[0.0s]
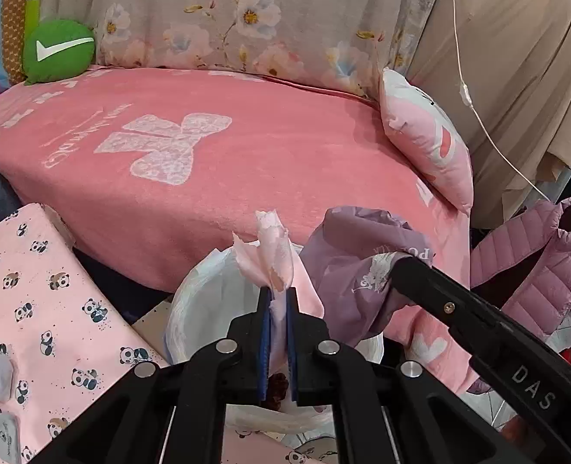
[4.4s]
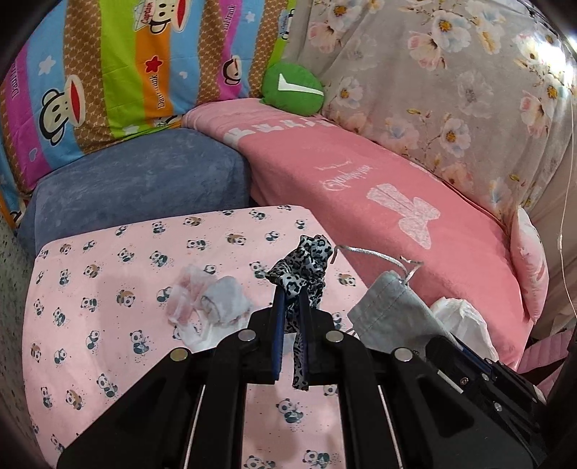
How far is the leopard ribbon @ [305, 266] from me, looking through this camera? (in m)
About 0.143 m.
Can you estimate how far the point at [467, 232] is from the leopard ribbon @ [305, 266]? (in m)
About 0.726 m.
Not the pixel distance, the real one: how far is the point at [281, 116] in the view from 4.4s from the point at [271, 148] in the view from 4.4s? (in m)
About 0.373 m.
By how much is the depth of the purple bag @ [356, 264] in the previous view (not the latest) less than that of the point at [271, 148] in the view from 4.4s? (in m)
0.484 m.
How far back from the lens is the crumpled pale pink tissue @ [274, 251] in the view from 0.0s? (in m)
About 0.135 m.
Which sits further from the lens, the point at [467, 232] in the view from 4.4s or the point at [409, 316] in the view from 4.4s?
The point at [467, 232] in the view from 4.4s.
